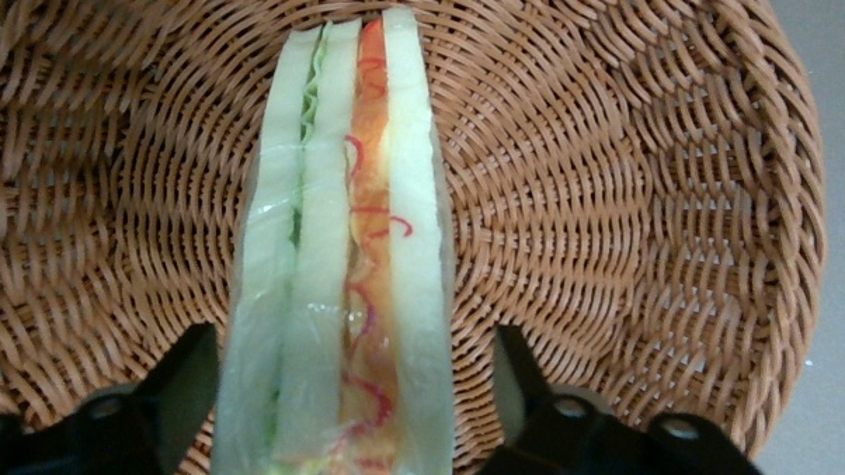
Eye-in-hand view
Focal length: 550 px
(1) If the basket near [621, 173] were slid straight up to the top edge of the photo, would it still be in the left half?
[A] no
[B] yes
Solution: A
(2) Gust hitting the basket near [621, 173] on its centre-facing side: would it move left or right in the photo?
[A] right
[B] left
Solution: A
